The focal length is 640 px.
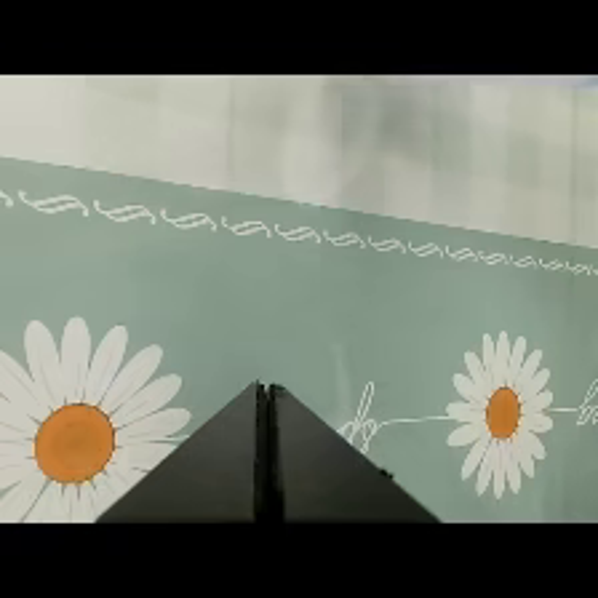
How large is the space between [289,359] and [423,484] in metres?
0.14

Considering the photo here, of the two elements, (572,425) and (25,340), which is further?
(572,425)

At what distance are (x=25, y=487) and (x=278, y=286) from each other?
0.549 ft

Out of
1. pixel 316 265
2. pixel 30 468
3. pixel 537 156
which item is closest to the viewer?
pixel 30 468

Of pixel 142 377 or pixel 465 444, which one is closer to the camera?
pixel 142 377

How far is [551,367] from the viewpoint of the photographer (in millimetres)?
503

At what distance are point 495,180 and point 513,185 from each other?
0.071ft

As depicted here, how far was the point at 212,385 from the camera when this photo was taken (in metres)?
0.34

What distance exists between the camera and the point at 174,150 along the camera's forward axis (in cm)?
33.5

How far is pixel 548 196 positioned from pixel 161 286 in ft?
1.09

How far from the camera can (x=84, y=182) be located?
310mm

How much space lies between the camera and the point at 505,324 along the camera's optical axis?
1.554 ft

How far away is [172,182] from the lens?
33.4 cm

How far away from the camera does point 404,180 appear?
422mm

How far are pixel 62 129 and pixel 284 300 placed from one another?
0.485ft

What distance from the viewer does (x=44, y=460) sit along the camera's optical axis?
29.6 cm

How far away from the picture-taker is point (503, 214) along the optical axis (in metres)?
0.47

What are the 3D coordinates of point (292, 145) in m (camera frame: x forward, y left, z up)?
(0.375, -0.008, 0.096)

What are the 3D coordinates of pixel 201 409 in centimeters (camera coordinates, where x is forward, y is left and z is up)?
(34.0, 4.1, -5.3)

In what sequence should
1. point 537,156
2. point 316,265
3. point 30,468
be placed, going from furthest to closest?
point 537,156, point 316,265, point 30,468

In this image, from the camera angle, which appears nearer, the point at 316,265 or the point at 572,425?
the point at 316,265

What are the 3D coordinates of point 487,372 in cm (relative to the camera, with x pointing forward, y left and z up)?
(46.2, -15.0, -4.5)

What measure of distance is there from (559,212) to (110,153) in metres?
0.36
